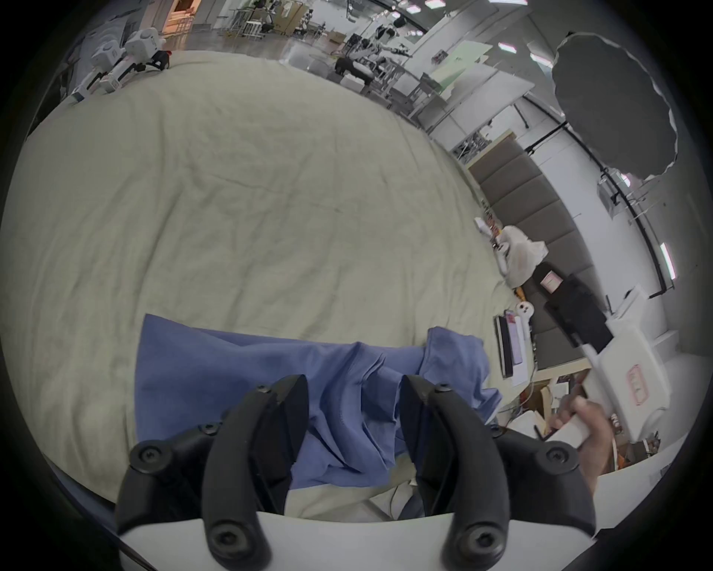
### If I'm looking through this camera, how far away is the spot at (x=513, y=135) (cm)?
The distance between the lens and the spot at (x=513, y=135) is 73.4 cm.

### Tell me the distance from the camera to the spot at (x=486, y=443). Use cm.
In camera coordinates, the spot at (x=486, y=443) has a depth of 4.7 cm.

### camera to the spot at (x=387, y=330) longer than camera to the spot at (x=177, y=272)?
Yes

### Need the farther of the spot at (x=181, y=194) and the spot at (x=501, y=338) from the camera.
Checking the spot at (x=181, y=194) against the spot at (x=501, y=338), the farther from the camera turns out to be the spot at (x=501, y=338).

